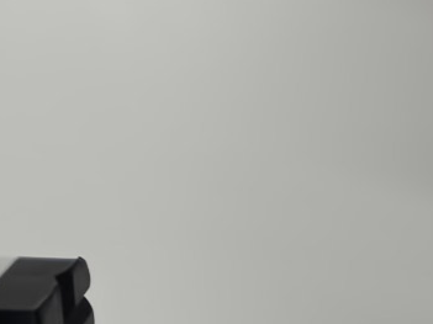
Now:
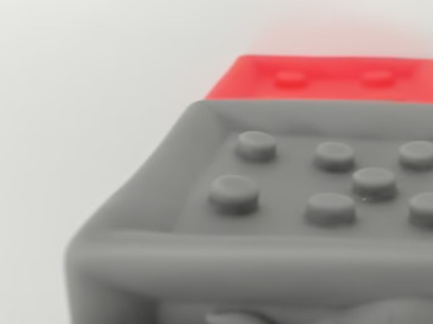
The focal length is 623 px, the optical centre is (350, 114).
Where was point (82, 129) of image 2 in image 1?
[415, 25]
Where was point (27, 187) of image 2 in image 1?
[392, 64]
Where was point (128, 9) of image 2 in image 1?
out of view
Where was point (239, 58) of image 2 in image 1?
out of view
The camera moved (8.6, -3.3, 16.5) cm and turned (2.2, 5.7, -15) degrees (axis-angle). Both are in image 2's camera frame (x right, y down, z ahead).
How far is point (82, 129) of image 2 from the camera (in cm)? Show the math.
Same point in image 1: (415, 25)
Lens distortion: small
With the camera's turn undone = (415, 25) rotated by (-2.2, -5.7, 15) degrees = (371, 61)
Disparity in x = 371 - 82 = 289 px
Pixels from centre = 371 - 350 = 21 px
Depth = (focal length × move right - pixels from centre × move ahead) / disparity = (623 × 8.6 - 21 × 16.5) / 289 = (5357.8 - 346.5) / 289 = 5011.3 / 289 = 17.3 cm
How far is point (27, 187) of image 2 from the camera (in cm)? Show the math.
Same point in image 1: (392, 64)
Lens distortion: small
With the camera's turn undone = (392, 64) rotated by (-2.2, -5.7, 15) degrees = (339, 92)
Disparity in x = 339 - 27 = 312 px
Pixels from centre = 339 - 350 = -11 px
Depth = (focal length × move right - pixels from centre × move ahead) / disparity = (623 × 8.6 - (-11) × 16.5) / 312 = (5357.8 - (-181.5)) / 312 = 5539.3 / 312 = 17.8 cm
